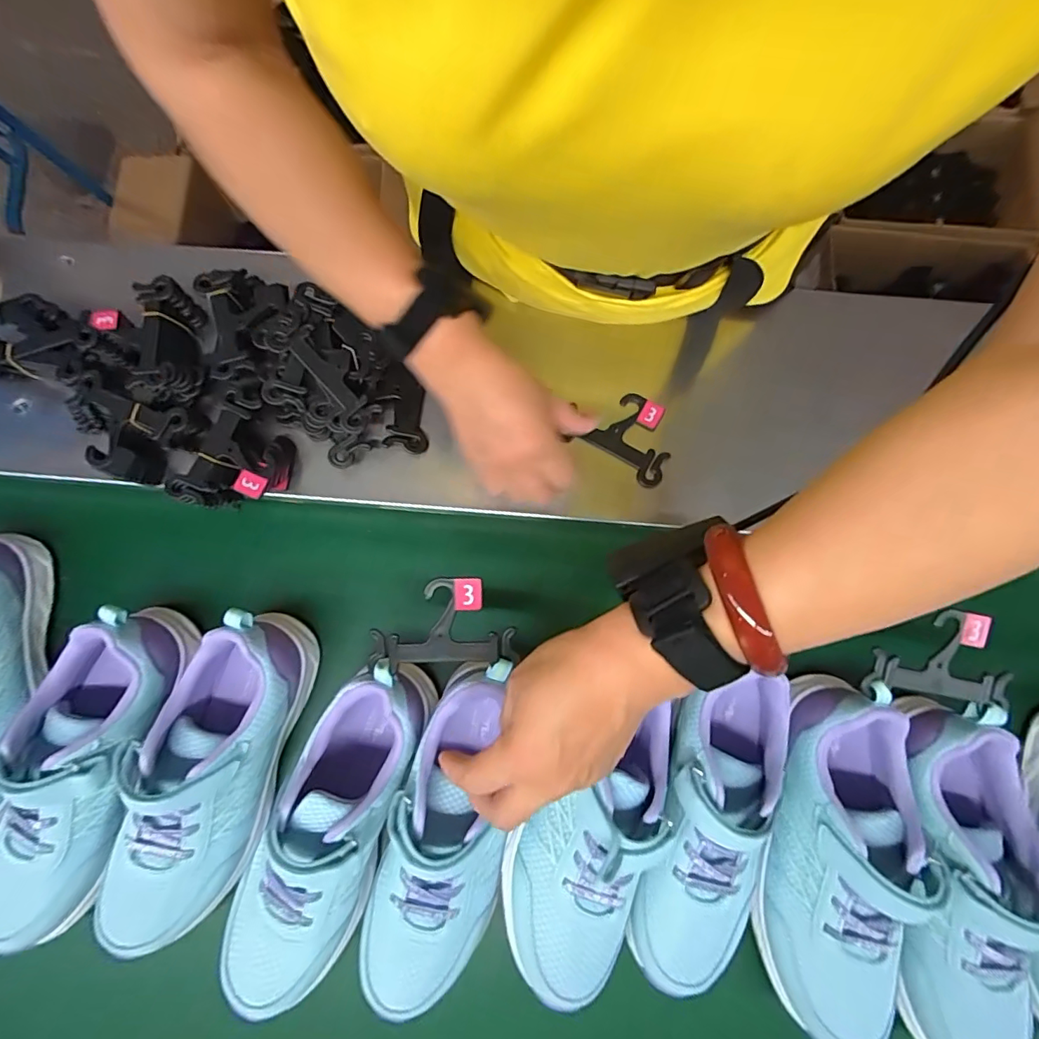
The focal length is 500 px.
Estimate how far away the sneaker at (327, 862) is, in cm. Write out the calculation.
Edges: (402, 666), (248, 1022)
Physical size across the view: about 27.8 cm
Size in pixels = sqrt((402 - 248)^2 + (1022 - 666)^2) = 388 px
Depth = focal length * physical size / size in pixels = 500 * 27.8 / 388 = 35.8 cm
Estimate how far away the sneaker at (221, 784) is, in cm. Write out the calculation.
Edges: (256, 614), (137, 958)
Physical size across the view: about 26.7 cm
Size in pixels = sqrt((256 - 137)^2 + (958 - 614)^2) = 364 px
Depth = focal length * physical size / size in pixels = 500 * 26.7 / 364 = 36.7 cm
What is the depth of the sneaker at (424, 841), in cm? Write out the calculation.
Edges: (490, 663), (402, 1023)
Physical size across the view: about 26.0 cm
Size in pixels = sqrt((490 - 402)^2 + (1023 - 663)^2) = 371 px
Depth = focal length * physical size / size in pixels = 500 * 26.0 / 371 = 35.0 cm
